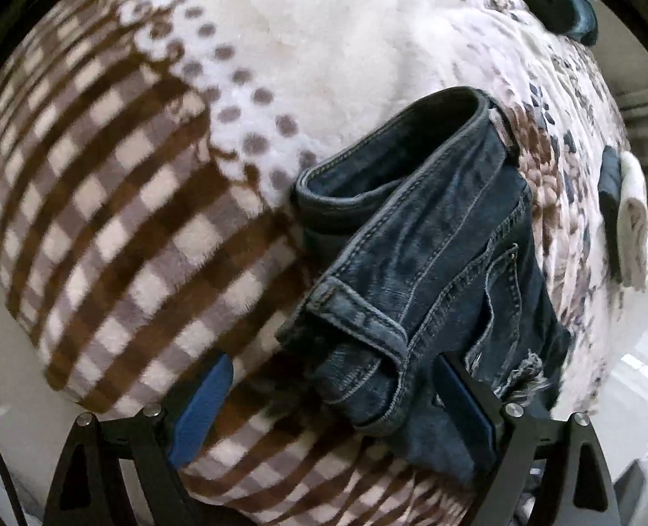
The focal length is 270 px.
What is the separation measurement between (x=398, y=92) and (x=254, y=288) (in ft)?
0.471

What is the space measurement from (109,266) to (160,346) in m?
0.045

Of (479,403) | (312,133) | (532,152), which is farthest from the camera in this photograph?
(532,152)

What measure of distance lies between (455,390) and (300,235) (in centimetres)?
9.6

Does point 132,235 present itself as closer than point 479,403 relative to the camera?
No

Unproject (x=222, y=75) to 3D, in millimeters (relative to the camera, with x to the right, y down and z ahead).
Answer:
(-51, -95, 104)

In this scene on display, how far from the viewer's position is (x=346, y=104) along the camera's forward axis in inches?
5.17

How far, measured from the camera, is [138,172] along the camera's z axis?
0.320 ft

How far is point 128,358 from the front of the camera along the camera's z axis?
0.101 m

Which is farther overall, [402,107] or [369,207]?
[402,107]

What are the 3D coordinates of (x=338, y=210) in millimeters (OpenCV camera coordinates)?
(6, -22, 114)

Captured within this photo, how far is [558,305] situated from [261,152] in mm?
327

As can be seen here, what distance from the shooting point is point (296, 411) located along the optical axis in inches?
5.17

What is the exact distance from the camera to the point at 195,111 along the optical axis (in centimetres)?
10.3

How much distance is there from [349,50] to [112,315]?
19.5 cm

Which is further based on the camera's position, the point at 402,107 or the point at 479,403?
the point at 402,107

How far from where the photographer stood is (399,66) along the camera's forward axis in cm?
13.9

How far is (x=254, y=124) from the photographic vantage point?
116 millimetres

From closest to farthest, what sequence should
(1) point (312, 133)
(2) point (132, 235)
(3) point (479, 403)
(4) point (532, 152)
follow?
(3) point (479, 403)
(2) point (132, 235)
(1) point (312, 133)
(4) point (532, 152)

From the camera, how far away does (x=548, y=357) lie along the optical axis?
204 millimetres

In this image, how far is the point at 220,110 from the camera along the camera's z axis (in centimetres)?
10.8

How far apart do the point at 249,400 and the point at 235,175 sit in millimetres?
110

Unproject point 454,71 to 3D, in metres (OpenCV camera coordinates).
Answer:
(0.099, -0.151, 0.152)
